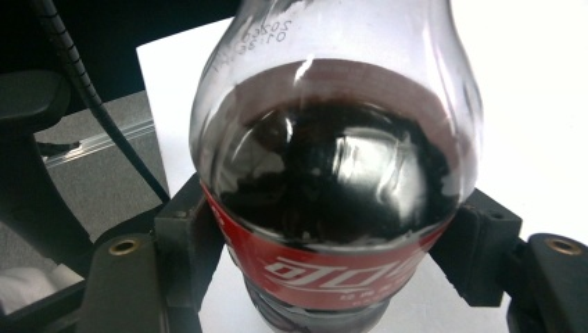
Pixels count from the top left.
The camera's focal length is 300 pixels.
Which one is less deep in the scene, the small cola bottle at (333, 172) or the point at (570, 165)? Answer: the small cola bottle at (333, 172)
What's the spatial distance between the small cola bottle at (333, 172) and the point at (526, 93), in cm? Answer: 29 centimeters
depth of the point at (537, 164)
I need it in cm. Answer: 21 centimeters
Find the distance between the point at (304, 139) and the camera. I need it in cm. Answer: 6 centimeters
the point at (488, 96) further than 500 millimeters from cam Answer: no
